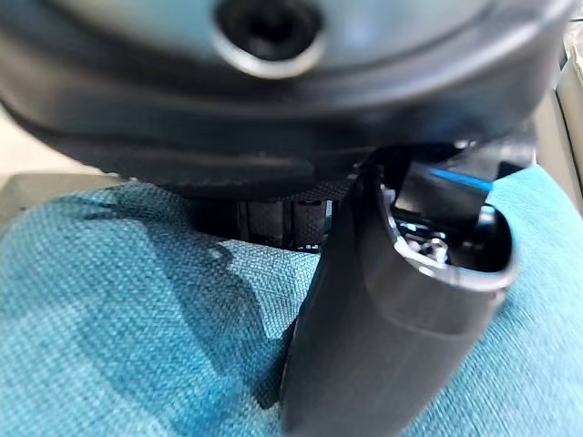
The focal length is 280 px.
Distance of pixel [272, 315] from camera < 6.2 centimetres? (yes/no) No.
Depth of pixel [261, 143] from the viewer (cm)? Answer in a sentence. In this image, the depth of pixel [261, 143] is roughly 6.1 centimetres.
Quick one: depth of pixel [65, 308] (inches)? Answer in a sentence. Pixel [65, 308] is at a depth of 2.8 inches.
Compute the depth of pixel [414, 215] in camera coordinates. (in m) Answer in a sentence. Pixel [414, 215] is at a depth of 0.070 metres.
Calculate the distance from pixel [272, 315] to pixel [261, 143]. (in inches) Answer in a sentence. The Euclidean distance from pixel [272, 315] to pixel [261, 143] measures 1.9 inches.
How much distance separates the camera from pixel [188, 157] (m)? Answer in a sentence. The camera sees pixel [188, 157] at a depth of 0.064 metres.
